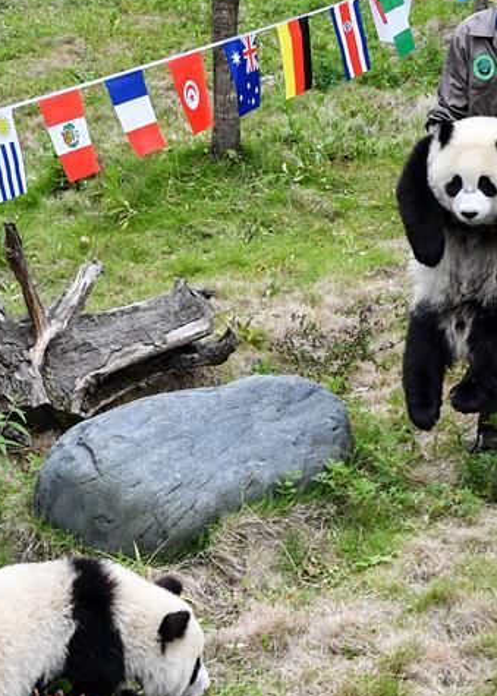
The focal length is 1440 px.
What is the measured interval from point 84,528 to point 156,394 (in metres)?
0.87

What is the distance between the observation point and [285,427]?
538cm

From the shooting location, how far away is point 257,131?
9.22 meters

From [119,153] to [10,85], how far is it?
134 centimetres

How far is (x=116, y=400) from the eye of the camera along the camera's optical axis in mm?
5938

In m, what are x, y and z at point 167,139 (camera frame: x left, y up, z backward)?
(0.50, 1.31, -9.13)

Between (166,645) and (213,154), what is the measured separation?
5.20m

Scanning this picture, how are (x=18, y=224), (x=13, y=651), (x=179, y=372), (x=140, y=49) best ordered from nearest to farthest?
(x=13, y=651) → (x=179, y=372) → (x=18, y=224) → (x=140, y=49)

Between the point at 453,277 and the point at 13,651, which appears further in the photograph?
the point at 453,277

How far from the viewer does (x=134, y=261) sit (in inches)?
305

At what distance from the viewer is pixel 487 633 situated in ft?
14.7

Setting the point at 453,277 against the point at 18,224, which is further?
the point at 18,224

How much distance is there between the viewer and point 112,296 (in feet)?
23.8

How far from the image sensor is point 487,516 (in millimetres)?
5187

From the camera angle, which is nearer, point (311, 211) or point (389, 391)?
point (389, 391)

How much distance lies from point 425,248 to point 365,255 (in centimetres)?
261

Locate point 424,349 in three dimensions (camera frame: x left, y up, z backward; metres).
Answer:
(-0.64, -0.01, -5.24)

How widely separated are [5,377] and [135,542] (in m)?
1.09

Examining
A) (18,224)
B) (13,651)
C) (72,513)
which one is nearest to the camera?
(13,651)

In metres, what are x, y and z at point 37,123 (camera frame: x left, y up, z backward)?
(1.37, 1.46, -9.48)

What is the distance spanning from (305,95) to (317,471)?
4.80 metres

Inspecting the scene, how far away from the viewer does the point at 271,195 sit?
8.42 meters

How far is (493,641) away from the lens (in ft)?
14.6
